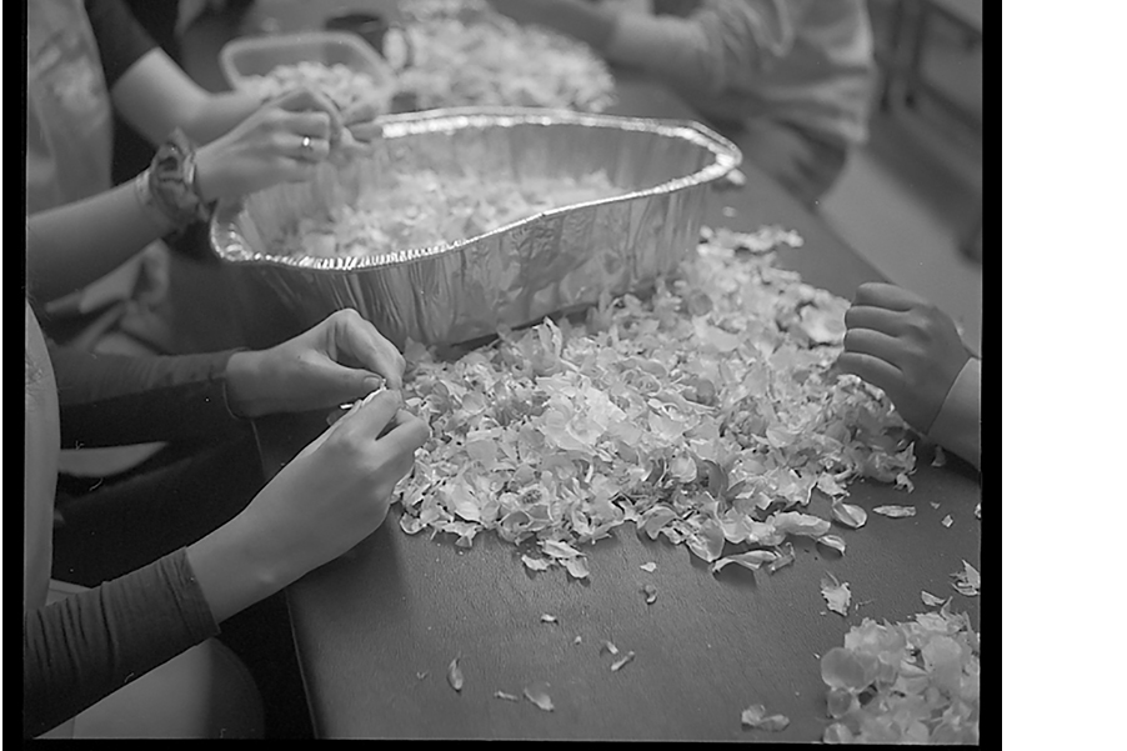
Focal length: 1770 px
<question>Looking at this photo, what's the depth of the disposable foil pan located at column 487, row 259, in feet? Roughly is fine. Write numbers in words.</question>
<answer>four feet</answer>
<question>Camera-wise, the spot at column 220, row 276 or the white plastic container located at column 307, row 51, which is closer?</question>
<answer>the spot at column 220, row 276</answer>
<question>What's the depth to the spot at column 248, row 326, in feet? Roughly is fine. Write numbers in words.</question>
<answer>four feet</answer>
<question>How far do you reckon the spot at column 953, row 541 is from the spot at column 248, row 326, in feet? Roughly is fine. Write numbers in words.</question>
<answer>two feet</answer>
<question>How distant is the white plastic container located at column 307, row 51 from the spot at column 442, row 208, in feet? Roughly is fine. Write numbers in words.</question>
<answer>one foot</answer>
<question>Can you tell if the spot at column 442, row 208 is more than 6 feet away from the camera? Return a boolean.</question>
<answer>false</answer>
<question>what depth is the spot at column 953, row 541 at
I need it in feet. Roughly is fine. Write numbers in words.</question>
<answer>four feet</answer>
